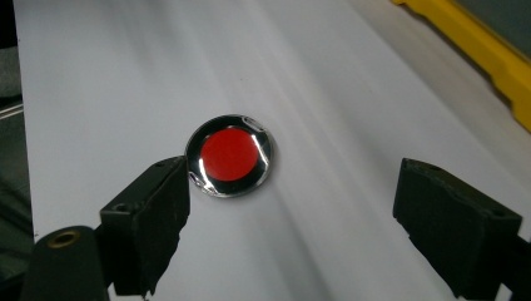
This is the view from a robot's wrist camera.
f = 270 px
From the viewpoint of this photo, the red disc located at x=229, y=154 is 19.0 centimeters away.
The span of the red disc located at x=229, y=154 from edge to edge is 3.8 centimeters.
